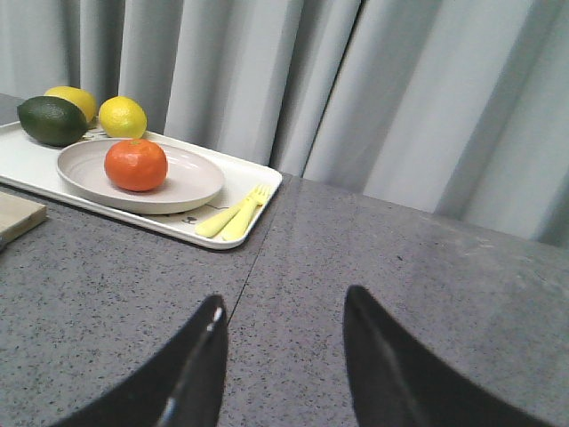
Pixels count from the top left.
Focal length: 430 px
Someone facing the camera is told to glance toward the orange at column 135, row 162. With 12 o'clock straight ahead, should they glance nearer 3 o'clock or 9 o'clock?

3 o'clock

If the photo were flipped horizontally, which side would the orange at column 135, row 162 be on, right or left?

right

